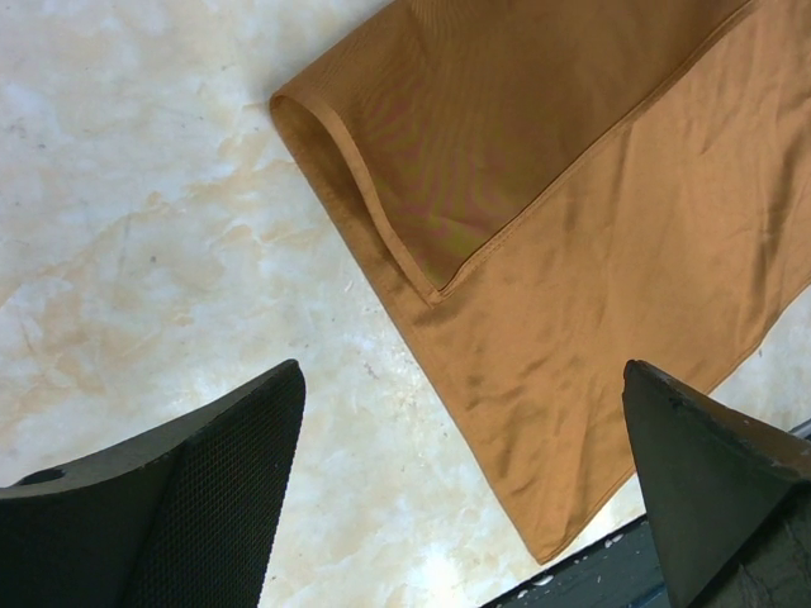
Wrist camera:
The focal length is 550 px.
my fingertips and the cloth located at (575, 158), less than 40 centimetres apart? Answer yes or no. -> Yes
